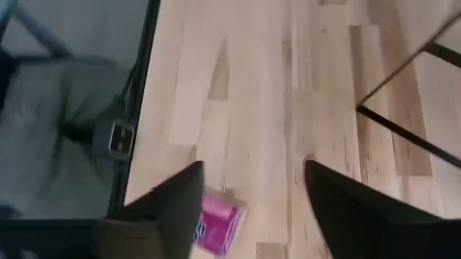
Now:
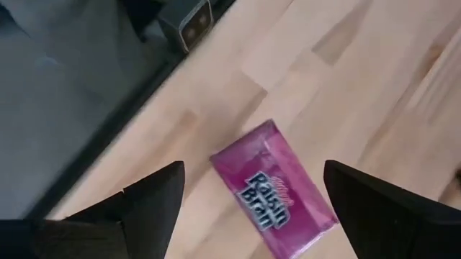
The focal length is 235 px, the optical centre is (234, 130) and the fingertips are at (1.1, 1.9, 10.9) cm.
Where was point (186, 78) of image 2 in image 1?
[139, 173]
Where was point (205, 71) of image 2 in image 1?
[148, 160]
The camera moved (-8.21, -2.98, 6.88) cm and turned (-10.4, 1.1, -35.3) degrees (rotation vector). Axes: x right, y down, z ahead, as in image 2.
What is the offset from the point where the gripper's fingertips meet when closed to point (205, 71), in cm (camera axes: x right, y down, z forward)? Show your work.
Match in image 1: (148, 160)
Lens distortion: small
Corrected for the turn = (148, 160) rotated by (10.4, -1.1, 35.3) degrees = (153, 62)
Shift in x = 153 − 205 = -52 px
Pixels from centre = 153 − 234 = -81 px
Depth = (focal length × move right − pixels from centre × move ahead) / shift = (235 × (-8.21) − (-81) × 6.88) / (-52) = (-1929.35 − (-557.28)) / (-52) = -1372.07 / (-52) = 26.4 cm
Right of the camera = (x − centre x) × depth / focal length = (205 − 234) × 26.4 / 235 = -3.3 cm
Down from the camera = (y − centre y) × depth / focal length = (71 − 130) × 26.4 / 235 = -6.6 cm
Offset = (right, down, depth) − fingertips = (-3.3, -6.6, 26.4) − (1.1, 1.9, 10.9) = (-4.4, -8.5, 15.5) cm
Between the fingers? no
